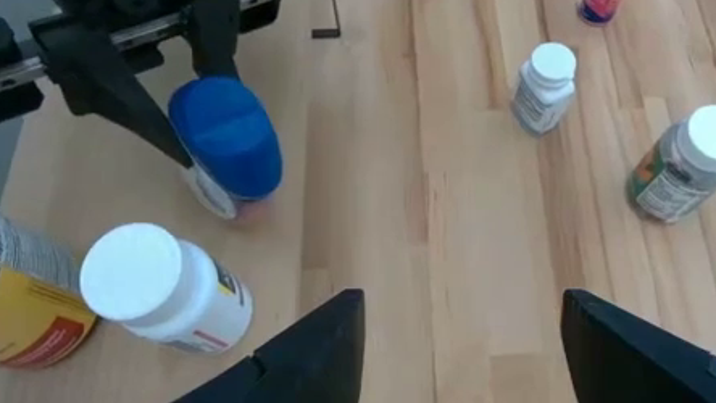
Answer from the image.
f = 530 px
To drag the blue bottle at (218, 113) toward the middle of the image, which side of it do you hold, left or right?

right

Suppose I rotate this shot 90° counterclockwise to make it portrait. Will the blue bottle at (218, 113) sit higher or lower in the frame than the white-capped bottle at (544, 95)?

lower

